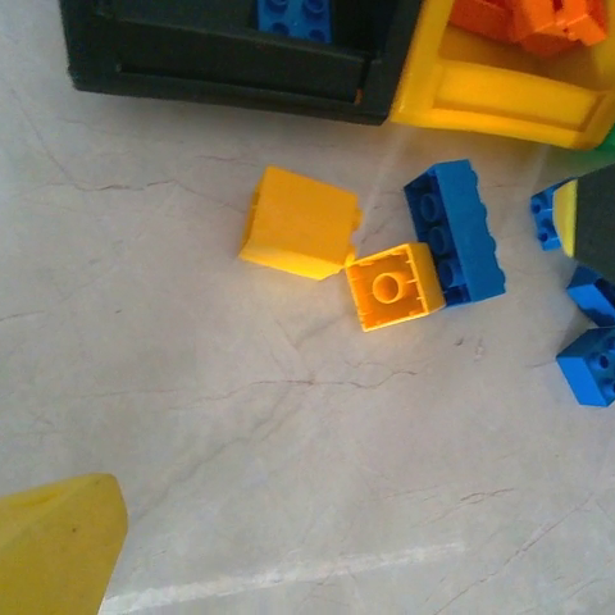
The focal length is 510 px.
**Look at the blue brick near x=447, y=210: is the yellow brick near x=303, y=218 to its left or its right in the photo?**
left

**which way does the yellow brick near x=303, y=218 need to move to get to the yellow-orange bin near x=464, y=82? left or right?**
right

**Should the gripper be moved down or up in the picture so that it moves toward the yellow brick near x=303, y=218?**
up

